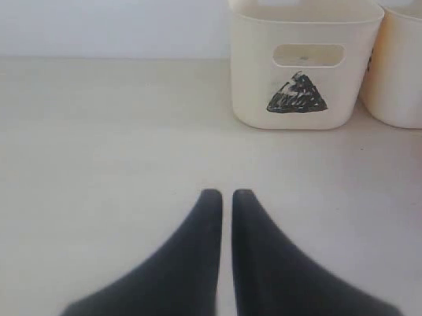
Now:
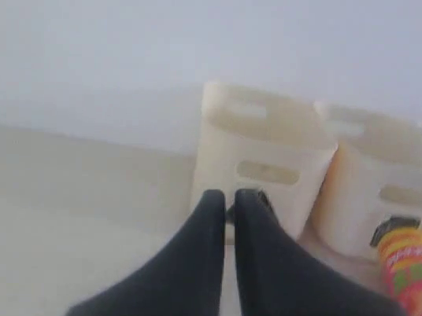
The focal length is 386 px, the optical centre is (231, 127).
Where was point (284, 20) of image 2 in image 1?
out of view
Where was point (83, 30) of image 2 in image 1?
out of view
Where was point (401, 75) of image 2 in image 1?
out of view
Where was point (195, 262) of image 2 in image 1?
on the gripper
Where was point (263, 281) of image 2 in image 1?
on the gripper
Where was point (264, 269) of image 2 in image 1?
on the gripper
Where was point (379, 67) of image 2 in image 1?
out of view
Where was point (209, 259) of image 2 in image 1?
on the gripper
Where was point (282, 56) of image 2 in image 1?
out of view
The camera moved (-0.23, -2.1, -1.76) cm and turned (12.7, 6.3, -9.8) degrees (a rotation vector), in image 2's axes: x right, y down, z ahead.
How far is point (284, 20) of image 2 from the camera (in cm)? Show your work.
Same point in image 1: out of view, so can't triangulate
Depth ≈ 50.8 cm
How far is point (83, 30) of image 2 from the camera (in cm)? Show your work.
Same point in image 1: out of view, so can't triangulate
Depth ≈ 51.7 cm
